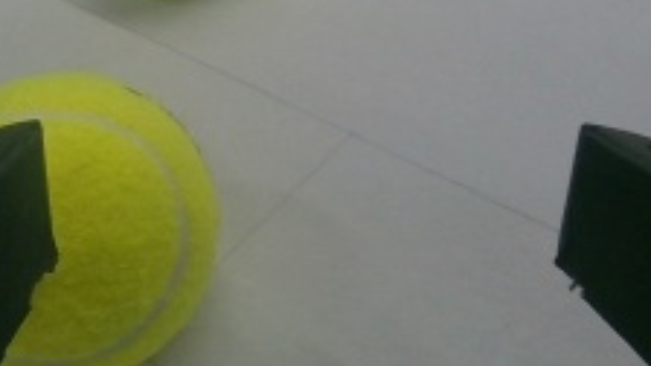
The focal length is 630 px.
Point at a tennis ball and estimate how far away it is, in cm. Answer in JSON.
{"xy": [132, 196], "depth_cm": 12.4}
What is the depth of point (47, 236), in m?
0.09
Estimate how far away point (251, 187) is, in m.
0.19
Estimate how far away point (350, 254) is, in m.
0.17
